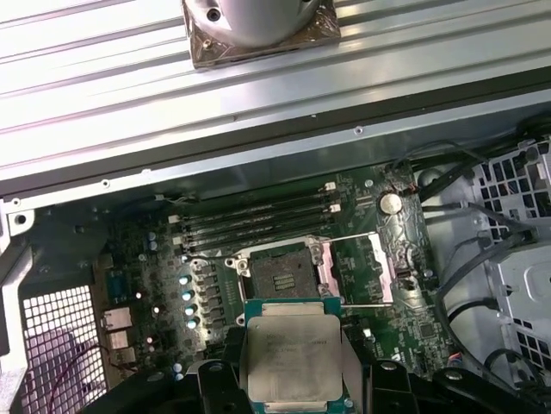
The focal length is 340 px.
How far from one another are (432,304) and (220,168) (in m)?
0.248

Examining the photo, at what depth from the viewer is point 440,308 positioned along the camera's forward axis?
0.305m

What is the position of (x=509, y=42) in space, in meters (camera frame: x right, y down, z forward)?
(0.245, -0.174, 0.351)

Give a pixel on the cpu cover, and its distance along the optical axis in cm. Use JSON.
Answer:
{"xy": [385, 269], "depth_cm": 31.7}

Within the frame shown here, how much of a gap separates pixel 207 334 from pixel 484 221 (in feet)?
0.947

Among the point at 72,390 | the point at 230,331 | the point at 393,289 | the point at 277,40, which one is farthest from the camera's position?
the point at 277,40

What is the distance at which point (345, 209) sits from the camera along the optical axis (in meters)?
0.327

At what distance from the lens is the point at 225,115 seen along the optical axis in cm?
36.3

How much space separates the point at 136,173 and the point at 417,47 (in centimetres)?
32.5

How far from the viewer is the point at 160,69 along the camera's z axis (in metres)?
0.368

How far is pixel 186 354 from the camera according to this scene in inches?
12.55

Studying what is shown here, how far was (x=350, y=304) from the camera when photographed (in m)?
0.318

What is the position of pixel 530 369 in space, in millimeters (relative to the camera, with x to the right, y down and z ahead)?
(233, 143, 306)

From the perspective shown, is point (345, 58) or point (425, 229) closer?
point (425, 229)

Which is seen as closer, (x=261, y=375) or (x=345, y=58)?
(x=261, y=375)

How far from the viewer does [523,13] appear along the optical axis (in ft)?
1.149

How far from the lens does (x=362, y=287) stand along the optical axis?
32.0 cm

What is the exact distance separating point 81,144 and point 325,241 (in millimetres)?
275
